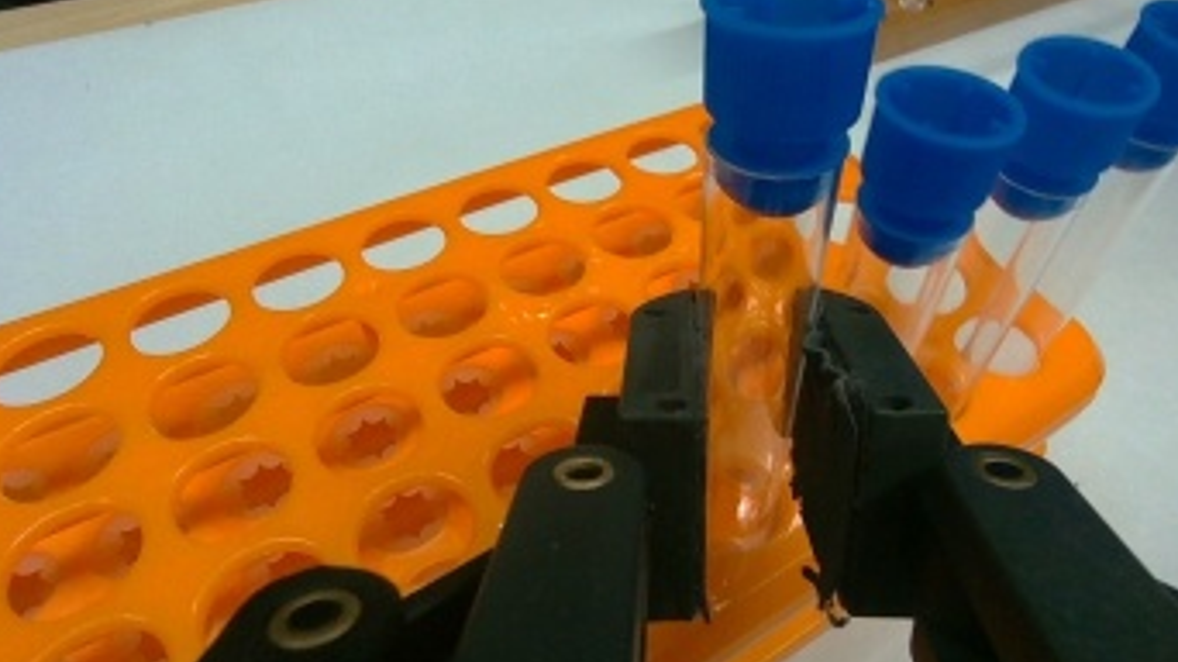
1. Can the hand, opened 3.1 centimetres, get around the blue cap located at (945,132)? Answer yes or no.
yes
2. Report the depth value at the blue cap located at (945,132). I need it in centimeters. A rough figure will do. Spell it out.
eight centimetres
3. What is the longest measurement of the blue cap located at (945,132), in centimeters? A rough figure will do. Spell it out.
two centimetres
